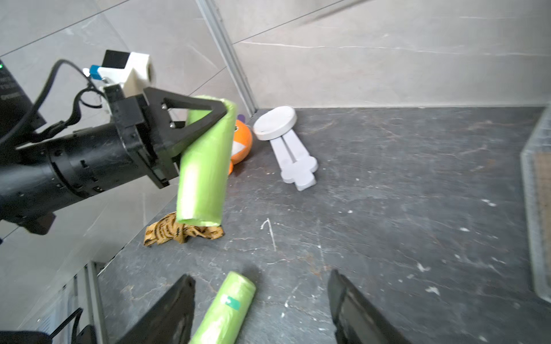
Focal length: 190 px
Point to a light green soft plastic roll, then give the depth in inches. It may not be in the frame, in which case answer can't see it.
Answer:
203,178, 7.2in
